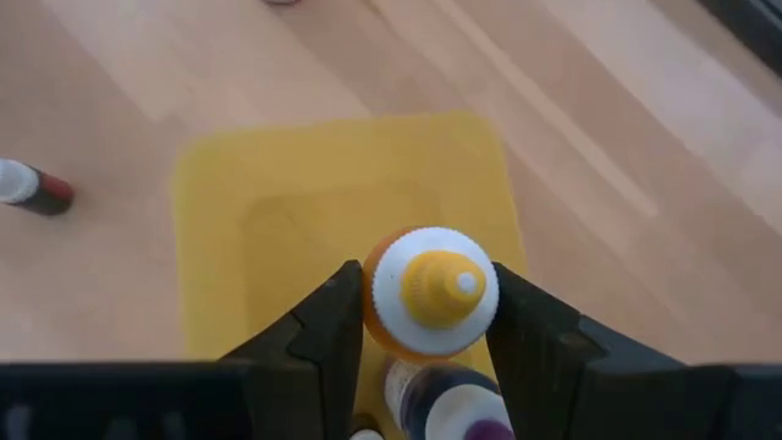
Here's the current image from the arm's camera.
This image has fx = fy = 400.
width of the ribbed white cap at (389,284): 2.7 centimetres
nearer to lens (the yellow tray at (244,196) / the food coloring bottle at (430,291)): the food coloring bottle
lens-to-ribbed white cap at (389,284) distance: 8.6 centimetres
